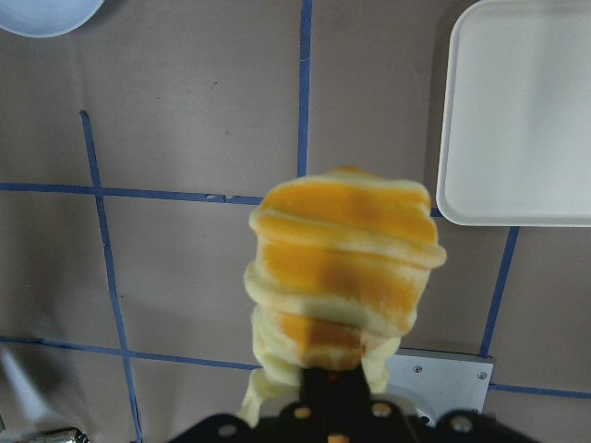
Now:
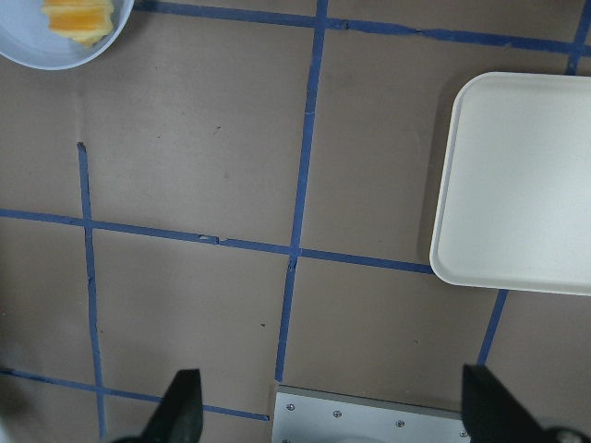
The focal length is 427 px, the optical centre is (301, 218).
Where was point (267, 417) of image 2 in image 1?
hidden
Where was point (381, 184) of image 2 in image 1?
[383, 127]
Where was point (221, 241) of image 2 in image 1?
[228, 199]
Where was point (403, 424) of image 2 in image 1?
[420, 369]
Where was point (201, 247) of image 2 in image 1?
[209, 207]
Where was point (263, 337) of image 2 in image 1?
hidden
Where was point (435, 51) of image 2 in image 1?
out of view
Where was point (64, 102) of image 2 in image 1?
[63, 71]
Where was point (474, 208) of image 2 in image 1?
[478, 145]
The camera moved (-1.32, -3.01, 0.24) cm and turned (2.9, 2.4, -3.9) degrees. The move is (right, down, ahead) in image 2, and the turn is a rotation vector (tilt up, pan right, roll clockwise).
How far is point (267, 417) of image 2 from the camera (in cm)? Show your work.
In image 1: hidden, so can't triangulate
Depth by eye ≈ 57.2 cm
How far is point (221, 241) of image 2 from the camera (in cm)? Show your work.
In image 1: (228, 199)
Lens distortion: small
Without the rotation = (228, 199) rotated by (-2.9, -2.4, 3.9) degrees = (210, 215)
Disparity in y = 215 − 241 = -26 px
Pixels from centre = 215 − 218 = -3 px
Depth = (focal length × move down − pixels from centre × move ahead) / disparity = (427 × (-3.01) − (-3) × 0.24) / (-26) = (-1285.27 − (-0.72)) / (-26) = -1284.55 / (-26) = 49.4 cm
